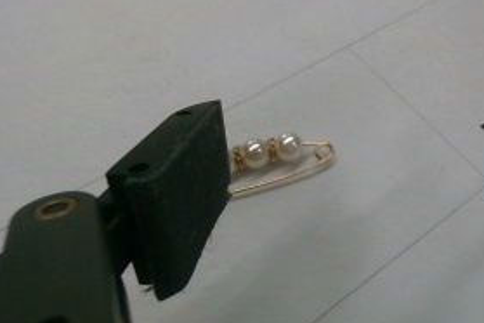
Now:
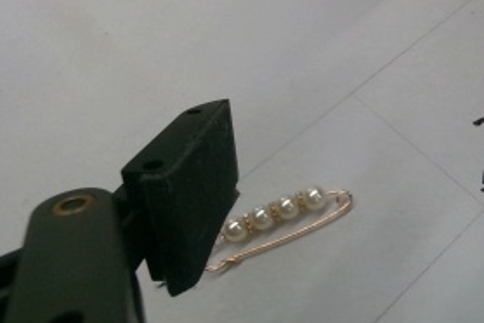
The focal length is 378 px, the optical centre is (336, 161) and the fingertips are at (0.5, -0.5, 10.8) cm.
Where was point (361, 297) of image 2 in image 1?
[330, 268]
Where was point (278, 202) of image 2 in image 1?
[245, 146]
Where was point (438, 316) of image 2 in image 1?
[421, 301]
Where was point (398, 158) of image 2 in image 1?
[392, 118]
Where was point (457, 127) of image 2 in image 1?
[462, 93]
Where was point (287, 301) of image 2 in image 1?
[237, 262]
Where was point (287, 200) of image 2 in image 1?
[255, 144]
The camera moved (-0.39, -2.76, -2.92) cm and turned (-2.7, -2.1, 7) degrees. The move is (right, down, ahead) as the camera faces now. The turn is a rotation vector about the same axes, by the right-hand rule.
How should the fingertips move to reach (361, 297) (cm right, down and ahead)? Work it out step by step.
In image 1: (330, 268)
Lens distortion: small
Corrected for the turn = (330, 268) rotated by (2.7, 2.1, -7) degrees = (356, 248)
Disparity in y = 248 − 297 = -49 px
Pixels from centre = 248 − 161 = 87 px
Depth = (focal length × move down − pixels from centre × move ahead) / disparity = (378 × (-2.76) − 87 × (-2.92)) / (-49) = (-1043.28 − (-254.04)) / (-49) = -789.24 / (-49) = 16.1 cm
Right of the camera = (x − centre x) × depth / focal length = (361 − 336) × 16.1 / 378 = 1.1 cm
Down from the camera = (y − centre y) × depth / focal length = (297 − 161) × 16.1 / 378 = 5.8 cm
Offset = (right, down, depth) − fingertips = (1.1, 5.8, 16.1) − (0.5, -0.5, 10.8) = (0.6, 6.3, 5.3) cm
Between the fingers? no
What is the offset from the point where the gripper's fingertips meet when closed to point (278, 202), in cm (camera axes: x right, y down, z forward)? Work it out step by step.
In image 1: (245, 146)
Lens distortion: small
Corrected for the turn = (245, 146) rotated by (2.7, 2.1, -7) degrees = (257, 139)
Disparity in y = 139 − 202 = -63 px
Pixels from centre = 139 − 161 = -22 px
Depth = (focal length × move down − pixels from centre × move ahead) / disparity = (378 × (-2.76) − (-22) × (-2.92)) / (-63) = (-1043.28 − 64.24) / (-63) = -1107.52 / (-63) = 17.6 cm
Right of the camera = (x − centre x) × depth / focal length = (278 − 336) × 17.6 / 378 = -2.7 cm
Down from the camera = (y − centre y) × depth / focal length = (202 − 161) × 17.6 / 378 = 1.9 cm
Offset = (right, down, depth) − fingertips = (-2.7, 1.9, 17.6) − (0.5, -0.5, 10.8) = (-3.2, 2.4, 6.8) cm
Between the fingers? no
